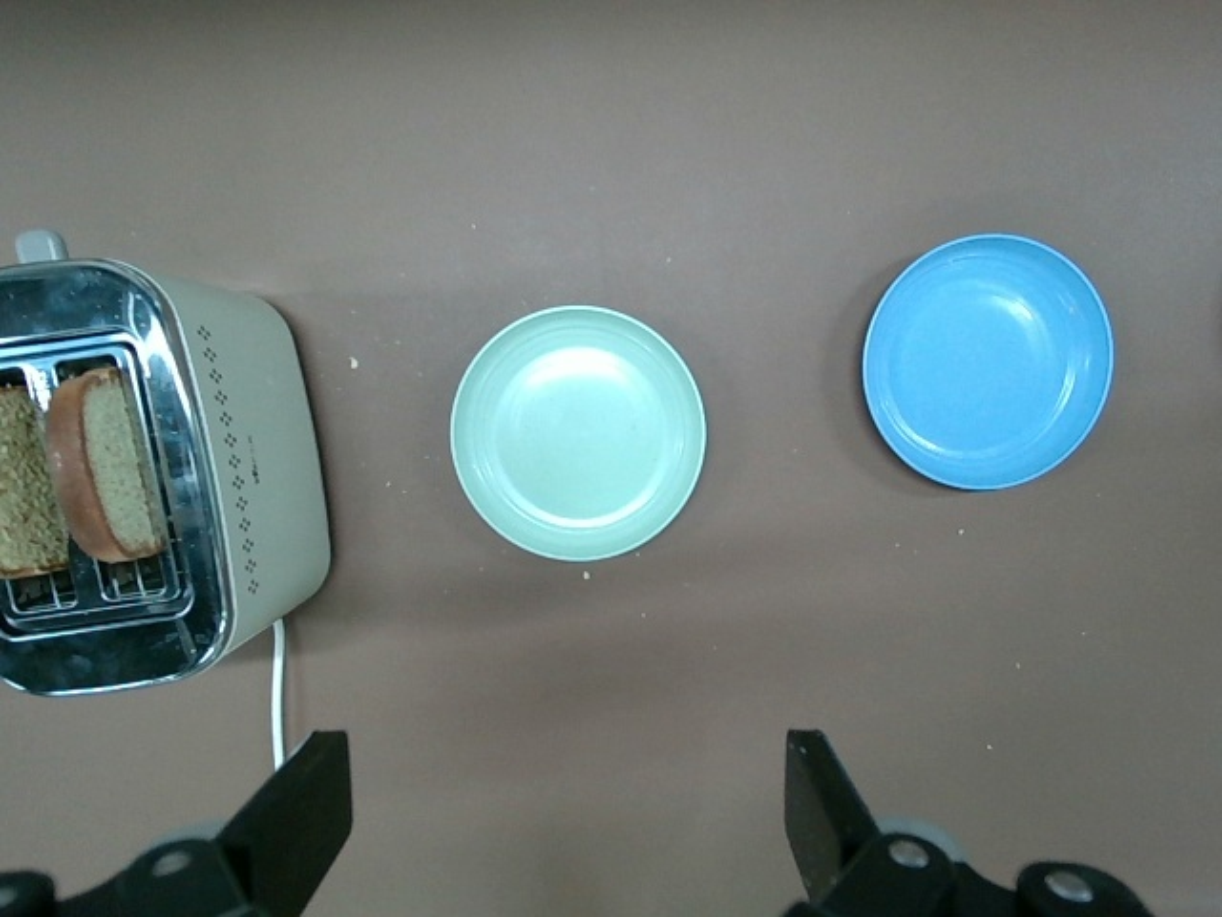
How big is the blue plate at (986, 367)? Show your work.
Actual size ~ 19.5 cm
Edge pixels: (988, 235), (988, 488)
Size in the image = 488 - 235 = 253 px
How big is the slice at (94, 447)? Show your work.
Actual size ~ 10.2 cm
Edge pixels: (75, 376), (125, 561)
Size in the image = sqrt((125 - 75)**2 + (561 - 376)**2) = 192 px
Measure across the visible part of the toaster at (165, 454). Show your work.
Actual size ~ 23.7 cm
Edge pixels: (165, 277), (165, 681)
Size in the image = 681 - 277 = 404 px
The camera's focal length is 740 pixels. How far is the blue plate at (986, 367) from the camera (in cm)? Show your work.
Depth = focal length * actual size / size in the image = 740 * 19.5 / 253 = 57.0 cm
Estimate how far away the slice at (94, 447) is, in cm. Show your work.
Depth = focal length * actual size / size in the image = 740 * 10.2 / 192 = 39.3 cm
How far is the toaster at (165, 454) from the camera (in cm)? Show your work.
Depth = focal length * actual size / size in the image = 740 * 23.7 / 404 = 43.4 cm
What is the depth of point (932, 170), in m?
0.574
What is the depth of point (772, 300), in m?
0.585
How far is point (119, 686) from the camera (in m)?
0.436
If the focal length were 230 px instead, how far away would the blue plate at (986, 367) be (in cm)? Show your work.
Depth = focal length * actual size / size in the image = 230 * 19.5 / 253 = 17.7 cm
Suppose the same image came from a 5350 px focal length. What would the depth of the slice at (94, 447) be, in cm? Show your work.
Depth = focal length * actual size / size in the image = 5350 * 10.2 / 192 = 284.2 cm
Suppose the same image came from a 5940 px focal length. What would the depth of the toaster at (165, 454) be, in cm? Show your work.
Depth = focal length * actual size / size in the image = 5940 * 23.7 / 404 = 348.5 cm
